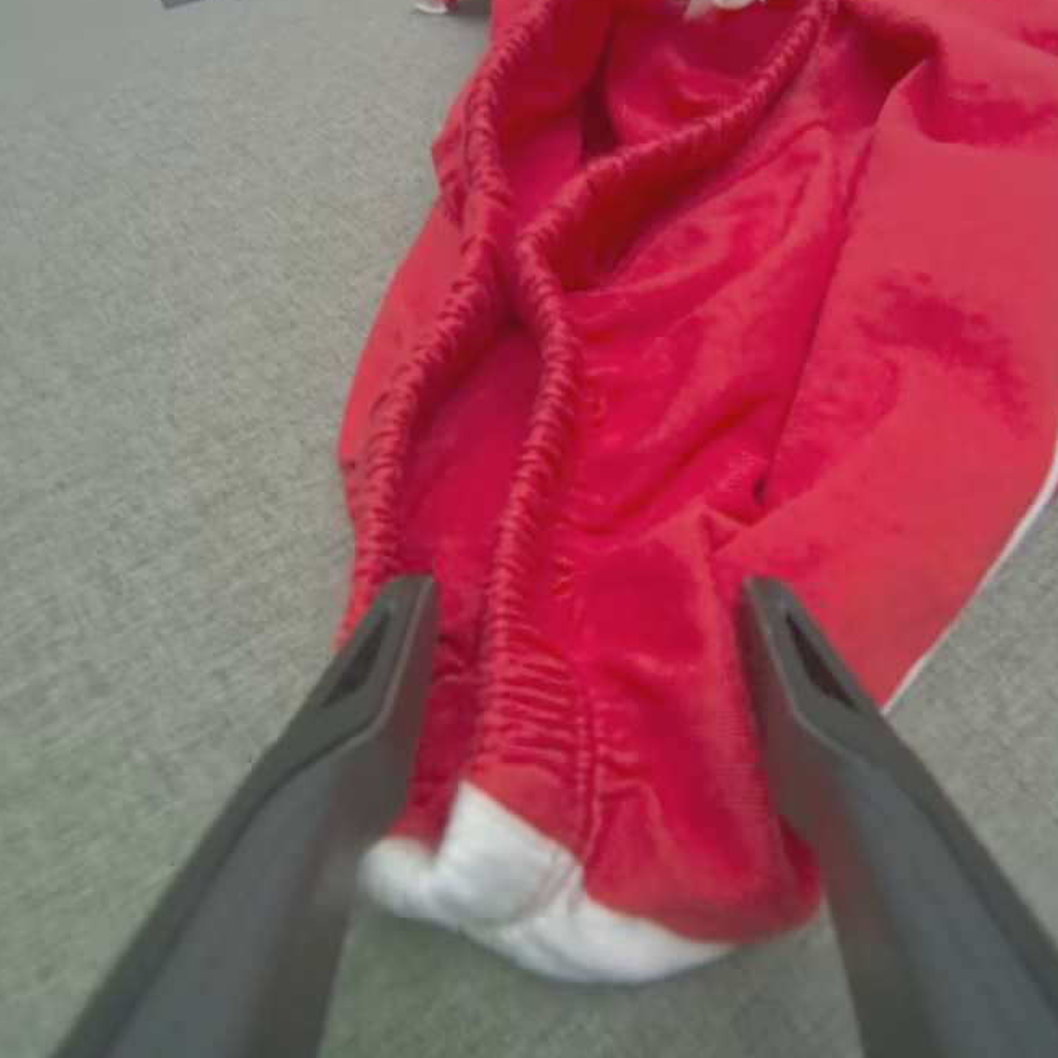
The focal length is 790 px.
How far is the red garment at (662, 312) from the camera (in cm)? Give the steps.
Real span ≈ 13.1 cm
Edges: (436, 146), (999, 561)
Span in pixels = √((999 − 436)² + (561 − 146)²) = 699 px
Distance = focal length × real span ÷ span in pixels = 790 × 13.1 ÷ 699 = 14.8 cm
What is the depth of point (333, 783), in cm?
7.4
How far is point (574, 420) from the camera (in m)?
0.125
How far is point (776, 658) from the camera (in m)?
0.089
